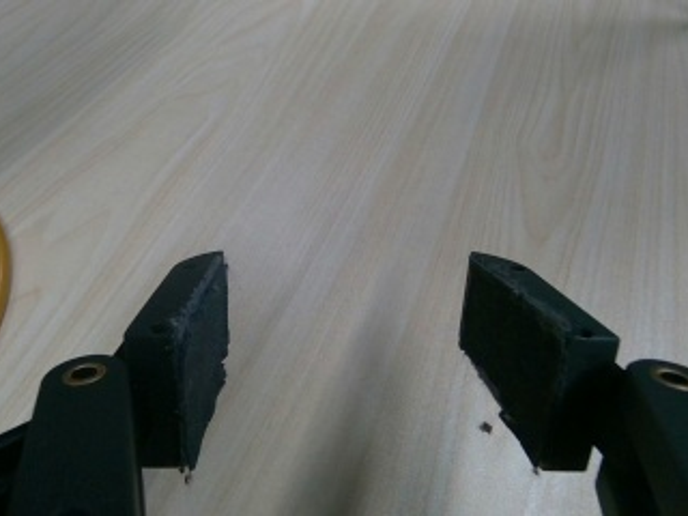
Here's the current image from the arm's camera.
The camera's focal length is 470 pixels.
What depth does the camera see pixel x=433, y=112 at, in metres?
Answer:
0.236
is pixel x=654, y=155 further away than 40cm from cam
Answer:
No.
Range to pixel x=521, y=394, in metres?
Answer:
0.086
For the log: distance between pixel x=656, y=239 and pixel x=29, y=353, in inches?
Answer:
9.4
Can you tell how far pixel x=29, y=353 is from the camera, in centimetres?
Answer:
14.8
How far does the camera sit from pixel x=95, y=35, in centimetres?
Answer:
26.2
